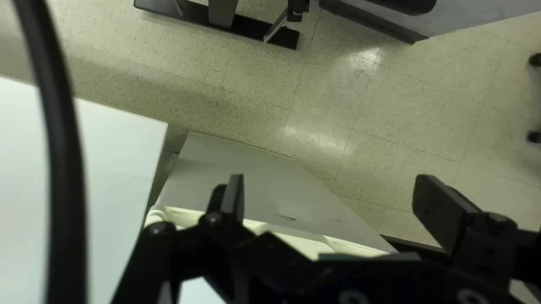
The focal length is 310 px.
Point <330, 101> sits 1.47 m from the camera.
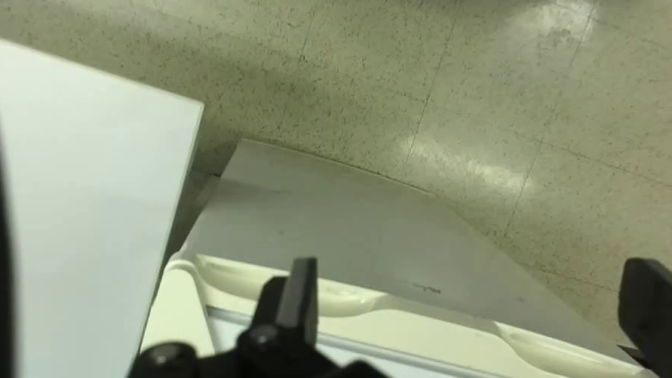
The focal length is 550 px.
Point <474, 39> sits 1.38 m from the camera.
